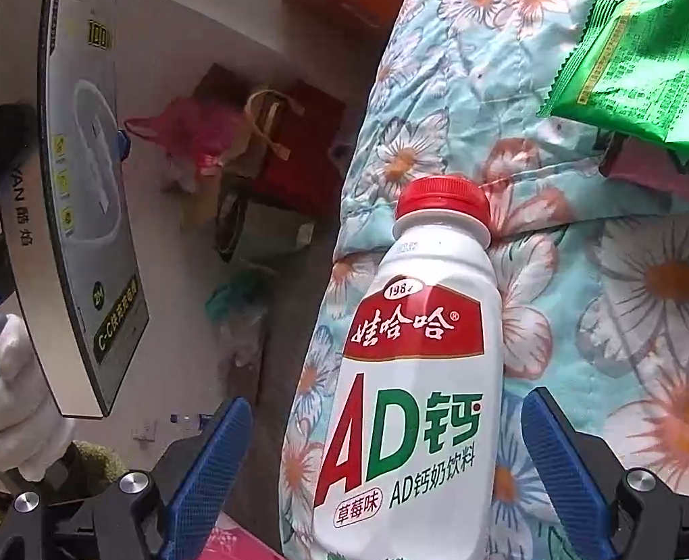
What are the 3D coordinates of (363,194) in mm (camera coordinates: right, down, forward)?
(11, -50, 241)

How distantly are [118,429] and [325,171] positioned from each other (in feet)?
3.745

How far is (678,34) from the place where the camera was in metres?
0.085

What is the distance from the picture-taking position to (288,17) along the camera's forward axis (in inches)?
42.04

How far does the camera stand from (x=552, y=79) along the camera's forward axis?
0.148 meters

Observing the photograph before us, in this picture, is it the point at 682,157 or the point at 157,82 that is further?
the point at 157,82

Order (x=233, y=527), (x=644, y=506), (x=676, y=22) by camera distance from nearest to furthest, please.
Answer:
(x=644, y=506) < (x=676, y=22) < (x=233, y=527)

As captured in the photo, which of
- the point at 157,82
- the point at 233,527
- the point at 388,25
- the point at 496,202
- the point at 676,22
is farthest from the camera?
the point at 157,82

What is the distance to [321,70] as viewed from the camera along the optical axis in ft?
3.742

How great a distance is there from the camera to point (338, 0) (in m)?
0.732

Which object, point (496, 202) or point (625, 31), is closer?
point (625, 31)

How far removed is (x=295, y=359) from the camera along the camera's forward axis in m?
1.209

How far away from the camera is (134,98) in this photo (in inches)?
43.60

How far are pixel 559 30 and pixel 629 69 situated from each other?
0.213ft

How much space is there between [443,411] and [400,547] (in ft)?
0.140

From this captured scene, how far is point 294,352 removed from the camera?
1.226 metres

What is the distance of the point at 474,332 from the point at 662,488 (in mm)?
77

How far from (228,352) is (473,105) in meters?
1.346

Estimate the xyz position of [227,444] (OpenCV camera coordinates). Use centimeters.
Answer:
(-3.2, 4.3, 10.2)

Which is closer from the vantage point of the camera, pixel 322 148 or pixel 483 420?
pixel 483 420

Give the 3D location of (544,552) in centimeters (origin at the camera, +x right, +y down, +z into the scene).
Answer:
(6.7, 9.5, 10.9)

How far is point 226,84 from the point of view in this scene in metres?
1.164

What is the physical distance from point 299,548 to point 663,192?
0.260 meters
